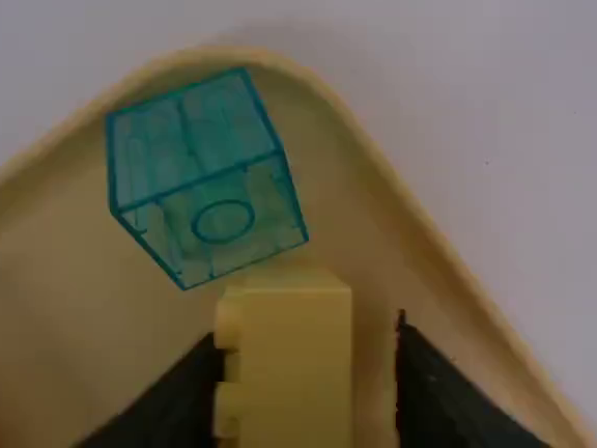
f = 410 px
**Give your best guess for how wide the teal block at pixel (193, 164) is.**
About 3.3 cm.

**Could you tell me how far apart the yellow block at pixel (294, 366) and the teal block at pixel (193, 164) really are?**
Around 4.1 cm, point to point.

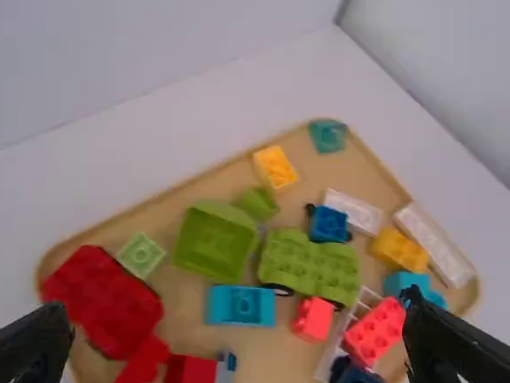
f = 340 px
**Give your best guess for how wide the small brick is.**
About 3.7 cm.

